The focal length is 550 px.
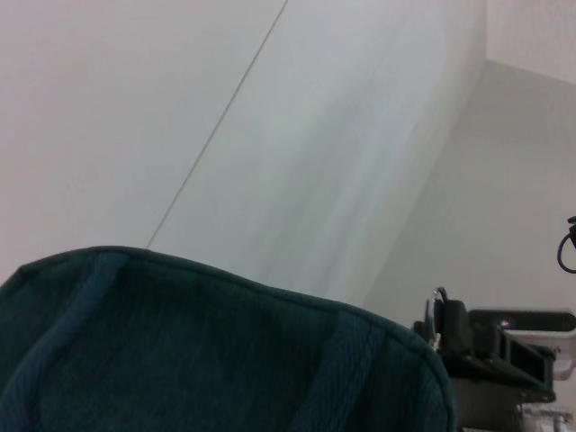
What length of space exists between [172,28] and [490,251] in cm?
134.1

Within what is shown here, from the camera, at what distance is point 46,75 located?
1.508 ft

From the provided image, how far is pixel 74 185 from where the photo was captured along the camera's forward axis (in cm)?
52.9

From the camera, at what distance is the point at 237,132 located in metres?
0.726

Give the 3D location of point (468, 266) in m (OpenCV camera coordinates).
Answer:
(0.555, 0.144, 1.648)

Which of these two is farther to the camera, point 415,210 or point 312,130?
point 415,210

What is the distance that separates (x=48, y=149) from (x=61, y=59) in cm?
7.9

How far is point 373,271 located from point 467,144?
0.523 m

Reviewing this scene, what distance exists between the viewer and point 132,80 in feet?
1.774

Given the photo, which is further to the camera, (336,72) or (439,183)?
(439,183)

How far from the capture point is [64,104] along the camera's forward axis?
485 mm

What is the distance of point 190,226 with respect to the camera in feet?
2.363

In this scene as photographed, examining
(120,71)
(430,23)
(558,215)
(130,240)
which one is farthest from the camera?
(558,215)

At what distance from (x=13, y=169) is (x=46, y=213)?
6.0 centimetres

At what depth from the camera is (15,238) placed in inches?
19.50

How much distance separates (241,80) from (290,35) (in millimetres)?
109

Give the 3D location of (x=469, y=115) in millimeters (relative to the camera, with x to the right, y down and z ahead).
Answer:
(599, -332, 1773)

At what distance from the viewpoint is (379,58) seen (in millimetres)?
1018

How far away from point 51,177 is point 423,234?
4.501ft

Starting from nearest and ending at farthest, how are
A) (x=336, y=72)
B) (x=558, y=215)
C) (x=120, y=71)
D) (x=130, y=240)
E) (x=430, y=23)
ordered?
(x=120, y=71)
(x=130, y=240)
(x=336, y=72)
(x=430, y=23)
(x=558, y=215)

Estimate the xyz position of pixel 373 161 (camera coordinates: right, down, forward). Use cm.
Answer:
(20.5, -12.9, 123.1)

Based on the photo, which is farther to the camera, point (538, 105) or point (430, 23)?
point (538, 105)

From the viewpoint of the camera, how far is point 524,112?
1.726 m
